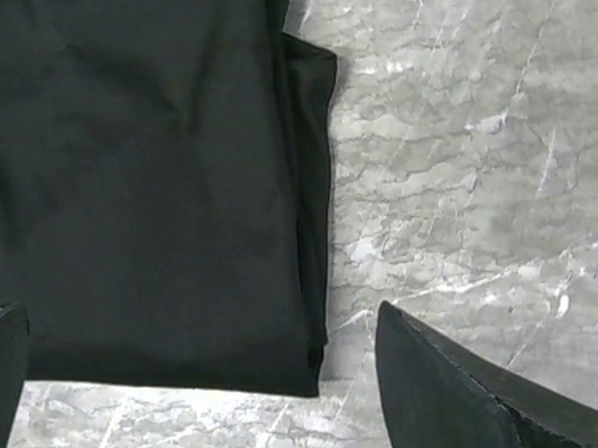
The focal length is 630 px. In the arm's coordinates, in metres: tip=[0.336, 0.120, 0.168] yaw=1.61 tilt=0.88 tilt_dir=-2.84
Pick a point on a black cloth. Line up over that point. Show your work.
Black cloth: at (99, 151)
Spot straight below the gripper: (301, 277)
Error right in the image ≈ -0.093 m
Error up in the image ≈ 0.056 m
Image right, in the arm's axes = (cos(yaw), sin(yaw)) = (cos(1.61), sin(1.61)) = (-0.039, 0.999)
Image up, in the arm's axes = (-sin(yaw), cos(yaw)) = (-0.999, -0.039)
Move = error right × image right + error up × image up = -0.093 × (-0.039, 0.999) + 0.056 × (-0.999, -0.039) = (-0.052, -0.095) m
New position = tip + move = (0.336, 0.120) + (-0.052, -0.095) = (0.284, 0.025) m
Length of the move = √((-0.052)² + (-0.095)²) = 0.108 m
Lined up to begin with (within 0.02 m)? 0.108 ≥ 0.02, so no
